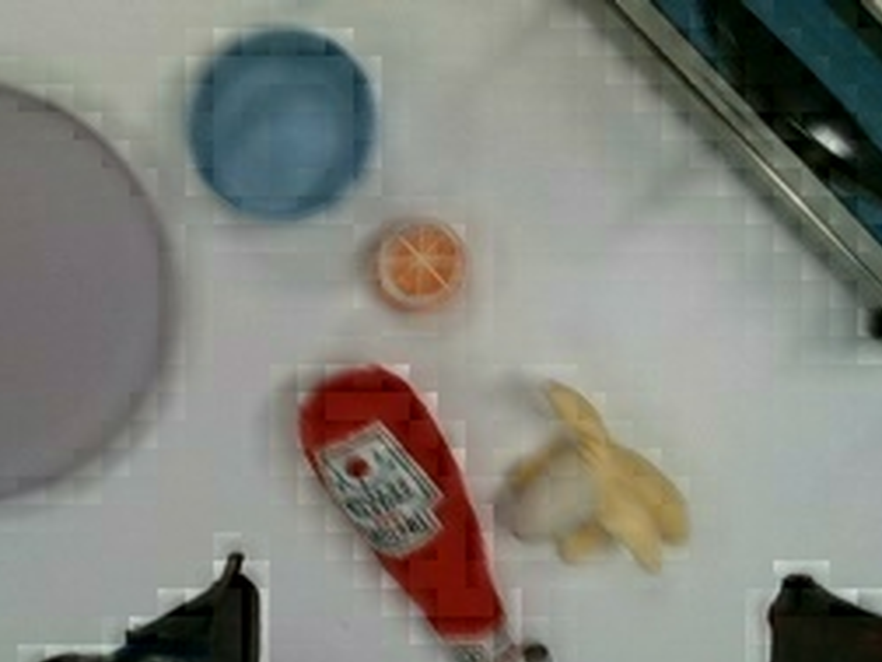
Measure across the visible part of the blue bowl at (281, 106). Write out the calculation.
True size ≈ 10.3 cm
Opposite edges: (190, 124), (372, 124)
Apparent size = 372 - 190 = 182 px
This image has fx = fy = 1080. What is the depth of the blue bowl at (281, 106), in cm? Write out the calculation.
Depth = focal length · true size / apparent size = 1080 · 10.3 / 182 = 61.1 cm
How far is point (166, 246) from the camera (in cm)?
62.8
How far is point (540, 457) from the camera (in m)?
0.633
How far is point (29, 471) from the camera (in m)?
0.615
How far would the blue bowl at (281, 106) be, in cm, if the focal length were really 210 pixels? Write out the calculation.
Depth = focal length · true size / apparent size = 210 · 10.3 / 182 = 11.9 cm
